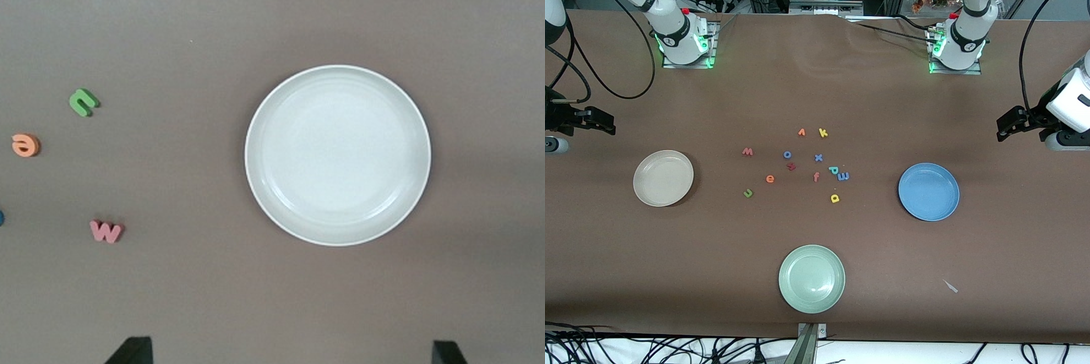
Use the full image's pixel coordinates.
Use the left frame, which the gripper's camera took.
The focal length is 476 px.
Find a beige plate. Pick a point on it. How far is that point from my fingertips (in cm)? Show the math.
Where the fingertips would meet: at (296, 351), depth ~ 16.4 cm
Beige plate: at (339, 155), depth ~ 52.6 cm
Forward = object depth - fingertip depth = 52.6 - 16.4 = 36.2 cm
Right of the fingertips ~ 2.4 cm
Down from the fingertips ~ -8.6 cm
Total distance = sqrt(forward**2 + right**2 + down**2) = sqrt(36.2**2 + 2.4**2 + (-8.6)**2) = 37.3 cm
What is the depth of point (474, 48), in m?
0.498
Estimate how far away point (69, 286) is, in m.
0.579
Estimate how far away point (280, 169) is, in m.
0.530
